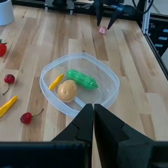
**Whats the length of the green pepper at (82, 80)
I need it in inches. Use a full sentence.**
Based on the photo, the length of the green pepper at (82, 80) is estimated at 3.5 in.

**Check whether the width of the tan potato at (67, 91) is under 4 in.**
yes

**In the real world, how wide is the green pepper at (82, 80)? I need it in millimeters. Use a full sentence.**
The green pepper at (82, 80) is roughly 31 mm across.

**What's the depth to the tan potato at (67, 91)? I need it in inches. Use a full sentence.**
The tan potato at (67, 91) has a depth from the camera of 13.7 in.

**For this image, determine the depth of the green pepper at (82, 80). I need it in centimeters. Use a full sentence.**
From the lens, the green pepper at (82, 80) is about 38.8 cm away.

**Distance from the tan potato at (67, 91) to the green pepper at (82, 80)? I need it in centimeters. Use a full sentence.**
From the green pepper at (82, 80) to the tan potato at (67, 91) it is 6.0 cm.

